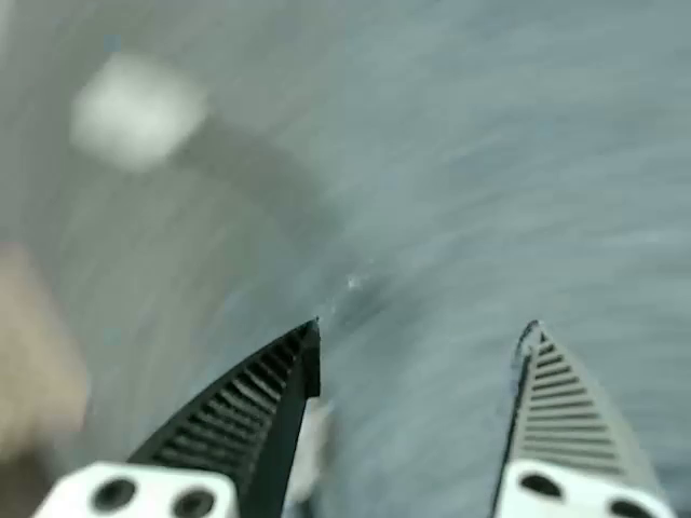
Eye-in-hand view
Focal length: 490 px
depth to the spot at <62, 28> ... 11 inches
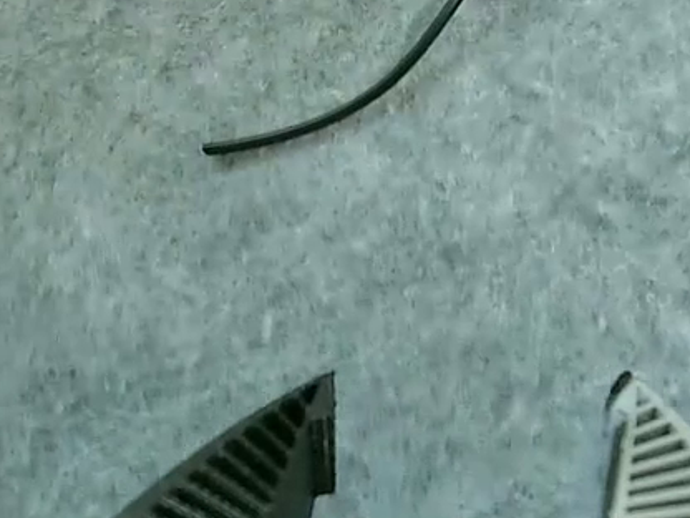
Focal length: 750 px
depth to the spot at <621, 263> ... 7 inches
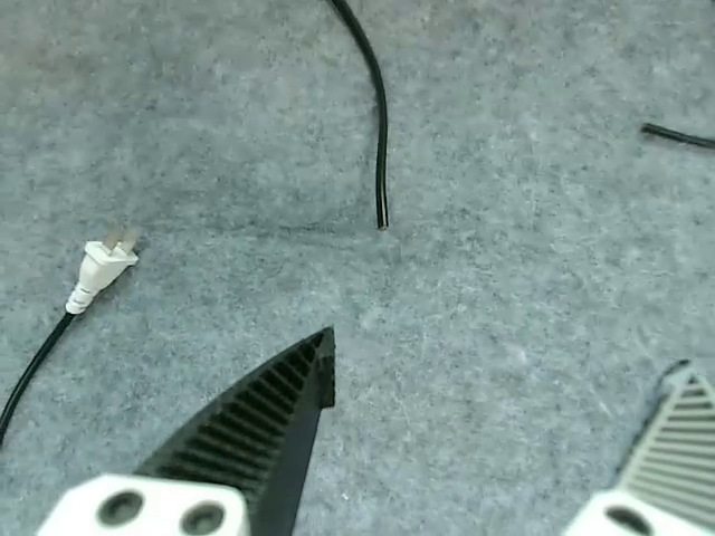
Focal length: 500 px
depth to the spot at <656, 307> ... 8 inches
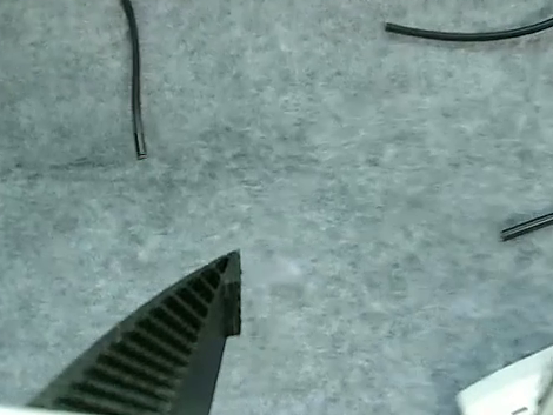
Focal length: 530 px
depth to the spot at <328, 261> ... 8 inches
